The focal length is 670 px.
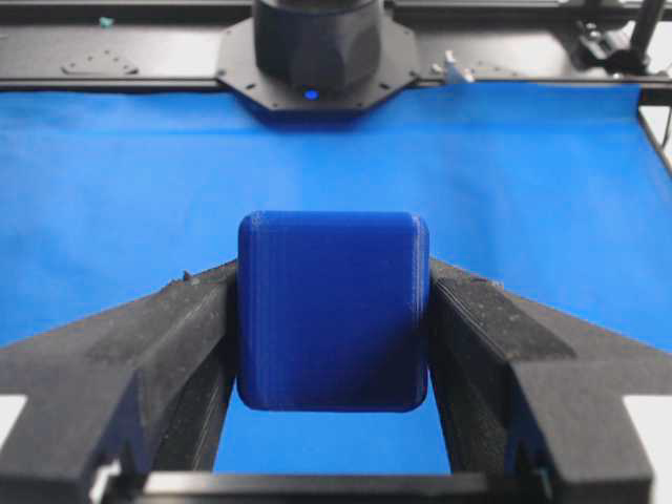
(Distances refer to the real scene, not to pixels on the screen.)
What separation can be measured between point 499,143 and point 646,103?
17.6cm

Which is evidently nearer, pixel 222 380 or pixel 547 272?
pixel 222 380

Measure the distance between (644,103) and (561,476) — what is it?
67.6 centimetres

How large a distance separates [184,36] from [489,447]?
2.322 feet

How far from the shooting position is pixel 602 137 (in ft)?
2.047

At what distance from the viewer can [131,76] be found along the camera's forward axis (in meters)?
0.668

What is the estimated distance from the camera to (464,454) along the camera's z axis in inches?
4.89

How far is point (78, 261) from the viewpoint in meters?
0.513

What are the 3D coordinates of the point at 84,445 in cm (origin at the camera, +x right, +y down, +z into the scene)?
(-3.2, 2.7, 8.9)

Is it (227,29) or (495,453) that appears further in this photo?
(227,29)

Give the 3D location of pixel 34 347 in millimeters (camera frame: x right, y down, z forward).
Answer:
(-44, 15, 100)

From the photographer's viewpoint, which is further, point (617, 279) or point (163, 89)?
point (163, 89)

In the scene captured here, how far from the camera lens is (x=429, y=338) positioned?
14.5 cm

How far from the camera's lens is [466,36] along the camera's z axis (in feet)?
2.462

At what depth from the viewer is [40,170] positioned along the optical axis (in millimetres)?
584

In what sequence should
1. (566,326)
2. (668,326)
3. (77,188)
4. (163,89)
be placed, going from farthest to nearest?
(163,89) > (77,188) > (668,326) > (566,326)

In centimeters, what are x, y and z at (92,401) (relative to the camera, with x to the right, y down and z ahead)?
(-3.1, 2.1, 9.0)

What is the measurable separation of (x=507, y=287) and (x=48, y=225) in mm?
365

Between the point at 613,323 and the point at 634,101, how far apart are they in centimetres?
27.0

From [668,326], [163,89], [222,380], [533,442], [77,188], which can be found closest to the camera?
[533,442]

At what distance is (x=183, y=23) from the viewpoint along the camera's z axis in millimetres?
767

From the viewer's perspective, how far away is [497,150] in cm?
60.8

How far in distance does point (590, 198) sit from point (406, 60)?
22.9 cm
